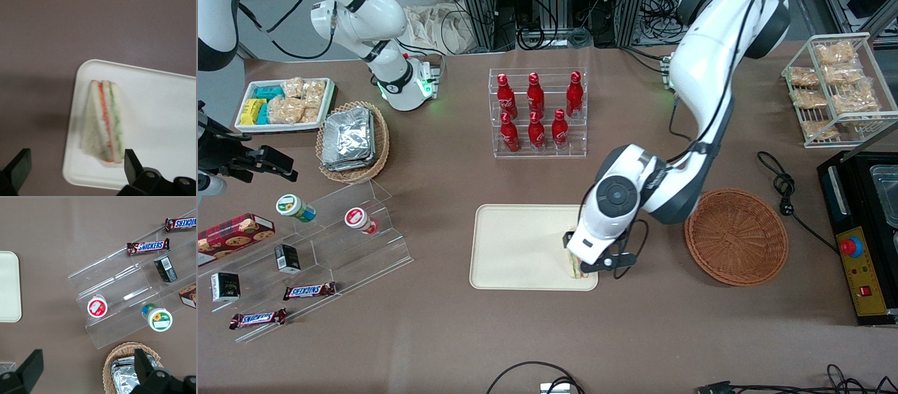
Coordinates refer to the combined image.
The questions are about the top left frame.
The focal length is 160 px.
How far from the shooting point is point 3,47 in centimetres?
28.5

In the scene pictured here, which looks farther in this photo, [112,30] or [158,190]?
[112,30]

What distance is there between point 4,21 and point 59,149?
26.5 cm

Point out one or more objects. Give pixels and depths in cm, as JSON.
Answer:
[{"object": "sandwich", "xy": [105, 122], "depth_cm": 24.7}]

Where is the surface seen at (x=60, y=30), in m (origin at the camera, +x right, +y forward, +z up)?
(-0.069, 0.287, 0.124)

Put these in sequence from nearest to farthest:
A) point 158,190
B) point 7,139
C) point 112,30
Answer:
point 158,190 < point 112,30 < point 7,139

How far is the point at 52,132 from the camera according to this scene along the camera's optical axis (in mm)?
320

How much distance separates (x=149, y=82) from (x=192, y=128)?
13.8 centimetres

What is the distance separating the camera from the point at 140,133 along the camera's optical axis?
33.3 cm

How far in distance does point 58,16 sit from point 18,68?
12.2cm

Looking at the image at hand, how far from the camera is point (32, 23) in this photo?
28.2cm

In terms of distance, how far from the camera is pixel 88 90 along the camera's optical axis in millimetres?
309

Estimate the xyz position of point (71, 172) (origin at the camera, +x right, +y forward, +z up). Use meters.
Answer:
(-0.058, 0.335, -0.161)

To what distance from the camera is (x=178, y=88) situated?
322 millimetres

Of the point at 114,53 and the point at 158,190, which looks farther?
the point at 114,53

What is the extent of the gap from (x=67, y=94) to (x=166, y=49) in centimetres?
20.9

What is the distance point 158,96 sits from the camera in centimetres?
32.2

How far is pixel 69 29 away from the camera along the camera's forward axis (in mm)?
288
